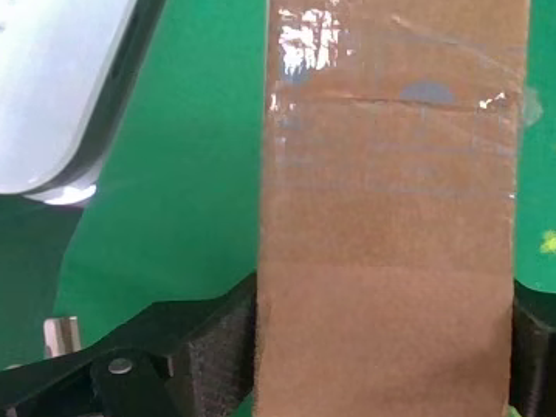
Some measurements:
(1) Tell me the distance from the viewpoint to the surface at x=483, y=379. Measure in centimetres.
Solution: Roughly 13.3 cm from the viewpoint.
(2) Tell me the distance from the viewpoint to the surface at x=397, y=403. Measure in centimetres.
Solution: Roughly 13.4 cm from the viewpoint.
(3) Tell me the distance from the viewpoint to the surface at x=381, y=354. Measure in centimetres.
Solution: Roughly 13.5 cm from the viewpoint.
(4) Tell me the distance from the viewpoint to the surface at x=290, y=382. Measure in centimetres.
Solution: Roughly 13.7 cm from the viewpoint.
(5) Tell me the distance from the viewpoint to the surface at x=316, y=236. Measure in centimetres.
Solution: Roughly 13.6 cm from the viewpoint.
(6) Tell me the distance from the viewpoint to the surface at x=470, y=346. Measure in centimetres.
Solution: Roughly 13.3 cm from the viewpoint.
